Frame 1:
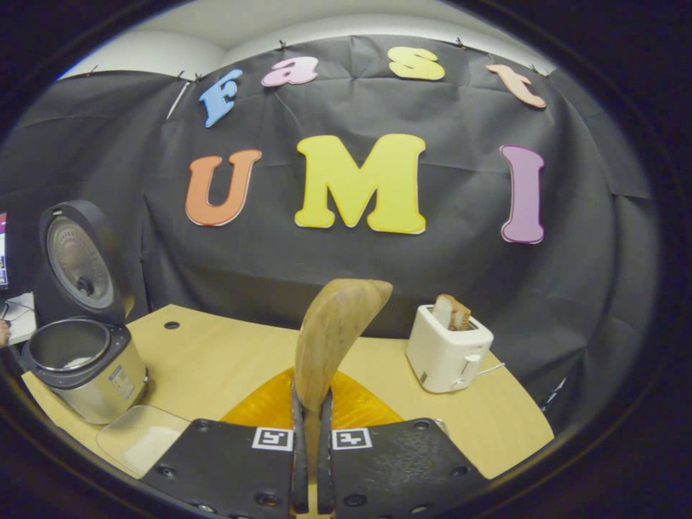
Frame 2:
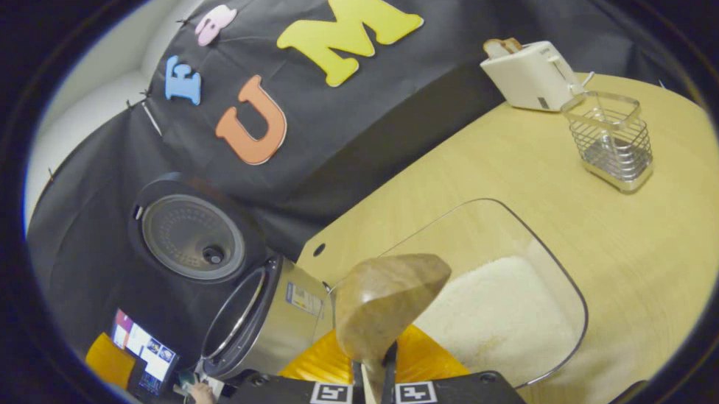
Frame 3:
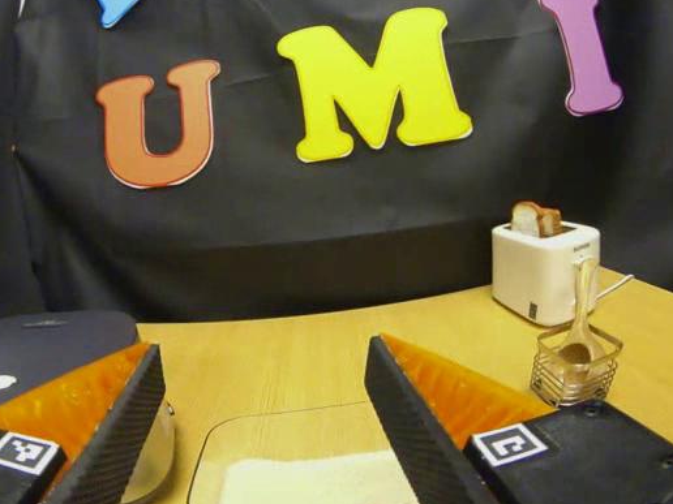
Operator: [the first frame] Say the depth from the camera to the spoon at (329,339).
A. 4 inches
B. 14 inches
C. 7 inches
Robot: A
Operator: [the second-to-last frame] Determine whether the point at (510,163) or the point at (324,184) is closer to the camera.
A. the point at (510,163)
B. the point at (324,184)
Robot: A
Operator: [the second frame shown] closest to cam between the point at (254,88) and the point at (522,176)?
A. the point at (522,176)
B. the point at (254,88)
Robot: A
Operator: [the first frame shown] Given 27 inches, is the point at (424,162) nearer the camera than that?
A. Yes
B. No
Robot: A
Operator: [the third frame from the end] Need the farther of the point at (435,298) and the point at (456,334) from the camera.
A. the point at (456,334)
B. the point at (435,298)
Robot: B
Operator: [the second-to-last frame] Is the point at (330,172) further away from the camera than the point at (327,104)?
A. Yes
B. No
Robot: A
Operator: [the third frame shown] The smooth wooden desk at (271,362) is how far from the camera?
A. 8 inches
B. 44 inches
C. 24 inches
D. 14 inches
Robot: C
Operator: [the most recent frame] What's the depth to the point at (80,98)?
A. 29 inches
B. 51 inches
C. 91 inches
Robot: A
